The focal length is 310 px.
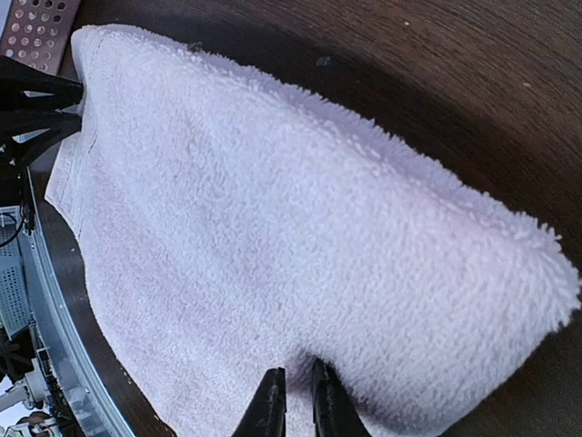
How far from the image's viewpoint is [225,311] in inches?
4.22

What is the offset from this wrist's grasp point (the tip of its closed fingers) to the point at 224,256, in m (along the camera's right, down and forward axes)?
(-0.026, -0.041, 0.010)

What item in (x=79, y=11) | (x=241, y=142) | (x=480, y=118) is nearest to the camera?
(x=480, y=118)

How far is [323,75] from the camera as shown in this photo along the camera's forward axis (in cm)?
8.5

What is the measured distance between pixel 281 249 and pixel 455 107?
0.061m

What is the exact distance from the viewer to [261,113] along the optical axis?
0.081 m

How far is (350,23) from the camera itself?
0.078 meters

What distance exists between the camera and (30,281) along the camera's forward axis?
20.42 inches

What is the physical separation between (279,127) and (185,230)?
5.9cm

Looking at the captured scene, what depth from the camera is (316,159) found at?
75mm

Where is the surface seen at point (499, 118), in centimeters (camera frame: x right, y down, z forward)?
(4.9, -2.4, 6.1)

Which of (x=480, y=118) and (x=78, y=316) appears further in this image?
(x=78, y=316)

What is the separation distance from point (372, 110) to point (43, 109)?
9.45 inches

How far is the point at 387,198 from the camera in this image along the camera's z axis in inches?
2.70

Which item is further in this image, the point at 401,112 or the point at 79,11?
the point at 79,11

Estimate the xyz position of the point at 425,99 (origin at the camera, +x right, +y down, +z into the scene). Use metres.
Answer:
(0.033, -0.030, 0.070)

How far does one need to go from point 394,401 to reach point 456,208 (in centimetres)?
5.6

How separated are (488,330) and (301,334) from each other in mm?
54

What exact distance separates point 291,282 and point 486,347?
0.057 metres

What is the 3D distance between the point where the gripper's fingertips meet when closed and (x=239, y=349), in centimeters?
2.7

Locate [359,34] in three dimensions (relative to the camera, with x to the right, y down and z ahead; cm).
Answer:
(1.8, -5.3, 7.7)

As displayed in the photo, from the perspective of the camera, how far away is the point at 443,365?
0.220 ft

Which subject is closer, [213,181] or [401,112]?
[401,112]

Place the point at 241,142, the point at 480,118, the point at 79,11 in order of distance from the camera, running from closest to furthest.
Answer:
the point at 480,118 < the point at 241,142 < the point at 79,11

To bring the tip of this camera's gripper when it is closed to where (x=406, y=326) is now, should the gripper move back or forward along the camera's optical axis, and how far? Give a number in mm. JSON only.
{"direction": "back", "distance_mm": 21}

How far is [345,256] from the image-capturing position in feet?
0.252

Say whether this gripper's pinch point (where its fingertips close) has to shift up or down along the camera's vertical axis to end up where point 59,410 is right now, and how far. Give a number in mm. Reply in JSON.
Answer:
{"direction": "down", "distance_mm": 602}
